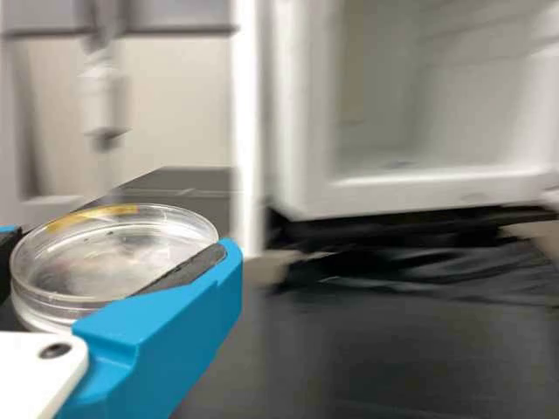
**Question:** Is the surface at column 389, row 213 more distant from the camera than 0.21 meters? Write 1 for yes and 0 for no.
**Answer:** 1

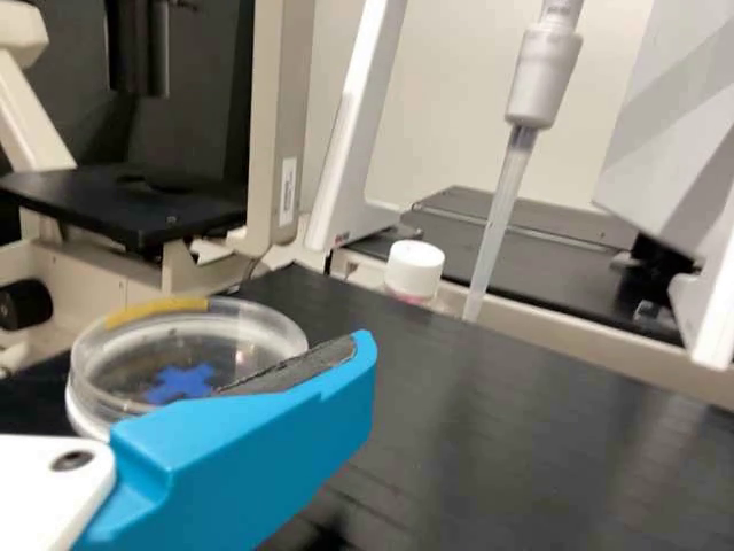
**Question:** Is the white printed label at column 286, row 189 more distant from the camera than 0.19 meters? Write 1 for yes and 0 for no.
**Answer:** 1

